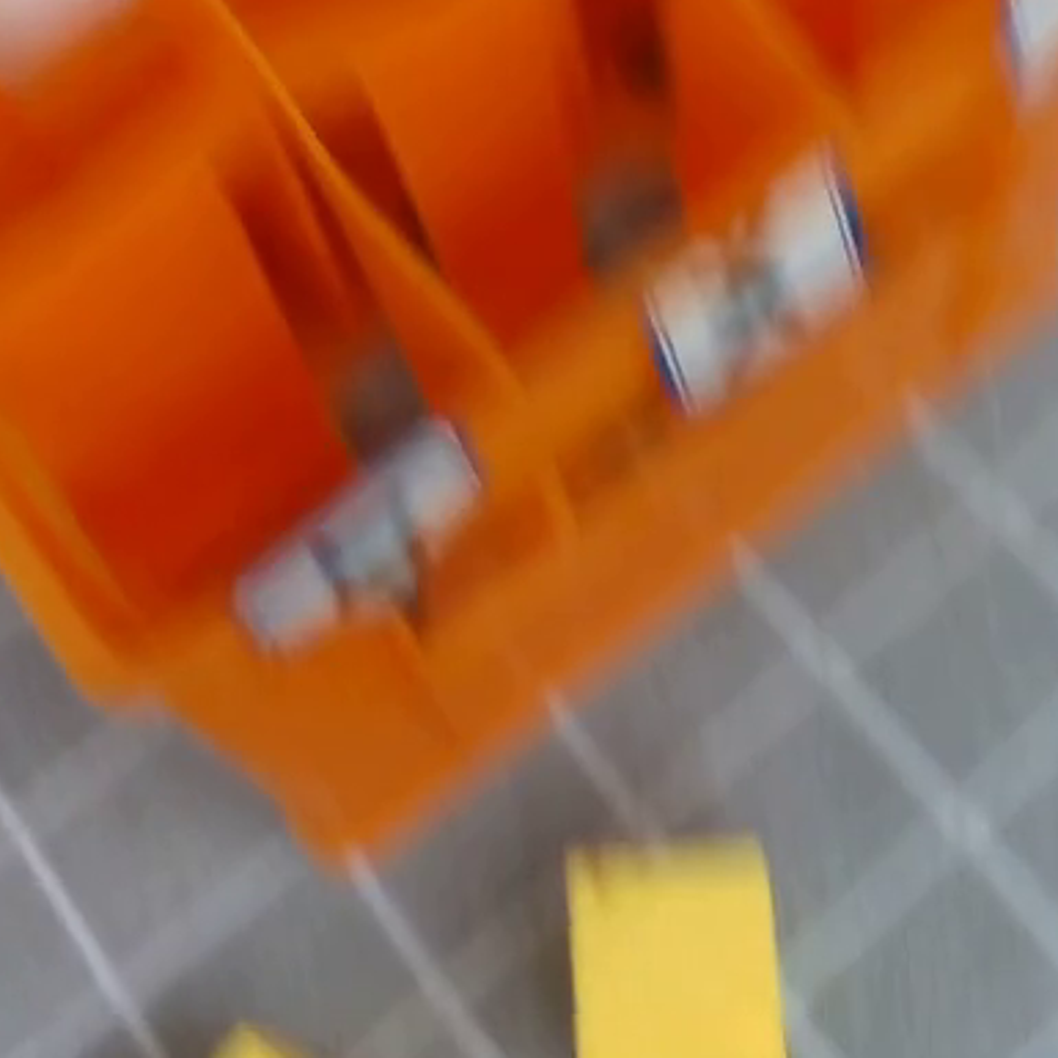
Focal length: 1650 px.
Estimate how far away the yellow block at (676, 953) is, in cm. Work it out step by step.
Actual span ≈ 3.5 cm
Edges: (572, 960), (772, 948)
Apparent span = √((772 − 572)² + (960 − 948)²) = 200 px
Depth = focal length × actual span ÷ apparent span = 1650 × 3.5 ÷ 200 = 28.9 cm
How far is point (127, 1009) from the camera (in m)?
0.326
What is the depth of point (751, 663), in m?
0.347
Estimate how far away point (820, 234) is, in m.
0.250
